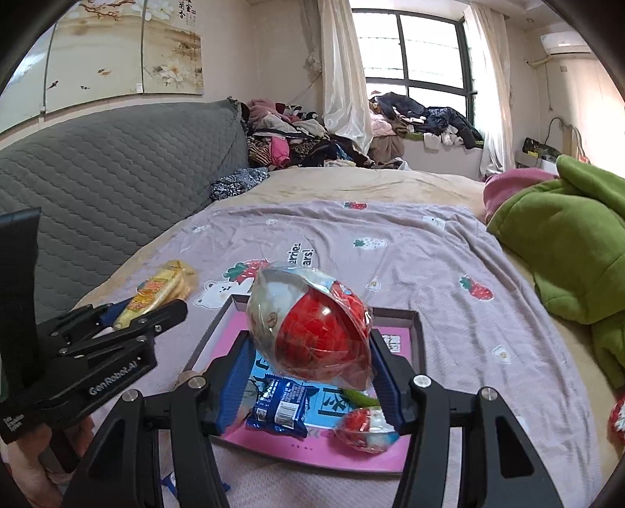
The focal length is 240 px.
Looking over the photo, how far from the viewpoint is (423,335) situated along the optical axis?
28.4 centimetres

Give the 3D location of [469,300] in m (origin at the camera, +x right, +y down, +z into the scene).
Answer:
(0.279, 0.047, 0.352)

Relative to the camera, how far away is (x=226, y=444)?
215 millimetres

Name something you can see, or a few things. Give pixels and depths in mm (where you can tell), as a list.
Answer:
- shallow box lid (413, 320): 325 mm
- smaller red-and-white egg (365, 430): 185 mm
- blue biscuit packet (281, 408): 230 mm
- strawberry-print blanket (429, 266): 443 mm
- red-and-clear toy egg (313, 332)
- green quilt (566, 242)

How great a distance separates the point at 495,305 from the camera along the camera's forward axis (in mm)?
335

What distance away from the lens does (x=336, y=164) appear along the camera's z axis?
155.8cm

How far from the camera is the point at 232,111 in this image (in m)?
1.306

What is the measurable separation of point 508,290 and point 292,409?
441 millimetres

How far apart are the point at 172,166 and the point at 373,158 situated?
74.88 inches

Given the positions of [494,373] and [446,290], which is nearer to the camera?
[494,373]

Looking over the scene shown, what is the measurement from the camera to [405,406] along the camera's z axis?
0.216 ft

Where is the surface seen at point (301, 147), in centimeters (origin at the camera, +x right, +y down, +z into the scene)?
(-6.5, -91.4, 158.0)

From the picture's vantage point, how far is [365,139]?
6.364 ft

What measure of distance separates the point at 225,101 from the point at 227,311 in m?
1.642

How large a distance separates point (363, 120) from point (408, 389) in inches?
93.83

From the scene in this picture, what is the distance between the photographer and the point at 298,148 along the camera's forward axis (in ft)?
5.174

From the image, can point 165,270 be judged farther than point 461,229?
No

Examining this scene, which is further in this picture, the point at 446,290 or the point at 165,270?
the point at 446,290
